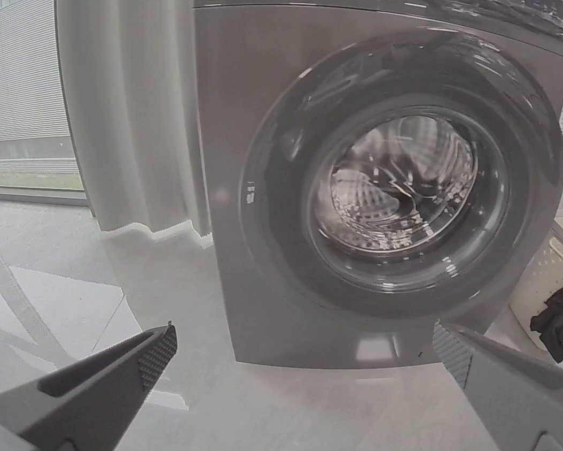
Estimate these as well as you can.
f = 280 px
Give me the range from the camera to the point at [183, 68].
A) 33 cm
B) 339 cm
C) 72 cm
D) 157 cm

C) 72 cm

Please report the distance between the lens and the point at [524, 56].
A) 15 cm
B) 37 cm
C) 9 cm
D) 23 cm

D) 23 cm

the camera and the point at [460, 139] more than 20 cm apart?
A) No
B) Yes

B) Yes

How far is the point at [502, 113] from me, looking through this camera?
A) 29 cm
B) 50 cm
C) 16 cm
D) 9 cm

A) 29 cm

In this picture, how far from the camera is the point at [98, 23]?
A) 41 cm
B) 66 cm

B) 66 cm

